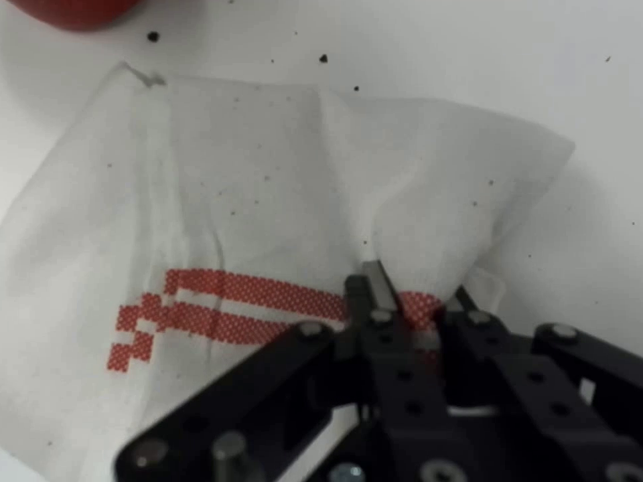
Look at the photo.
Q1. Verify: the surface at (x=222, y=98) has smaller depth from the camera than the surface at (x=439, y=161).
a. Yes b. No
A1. b.

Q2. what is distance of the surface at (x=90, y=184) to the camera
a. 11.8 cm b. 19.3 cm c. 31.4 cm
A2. b.

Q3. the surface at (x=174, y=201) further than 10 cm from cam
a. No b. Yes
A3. b.

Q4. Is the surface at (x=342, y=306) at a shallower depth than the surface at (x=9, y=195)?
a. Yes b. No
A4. a.

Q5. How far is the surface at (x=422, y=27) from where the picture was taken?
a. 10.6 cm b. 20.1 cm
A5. b.

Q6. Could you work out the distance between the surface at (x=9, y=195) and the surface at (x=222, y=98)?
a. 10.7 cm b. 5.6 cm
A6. a.

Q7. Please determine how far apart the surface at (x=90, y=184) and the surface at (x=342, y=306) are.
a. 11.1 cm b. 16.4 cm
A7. a.

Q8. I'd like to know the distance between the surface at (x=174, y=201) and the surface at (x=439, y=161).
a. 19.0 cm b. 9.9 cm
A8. b.

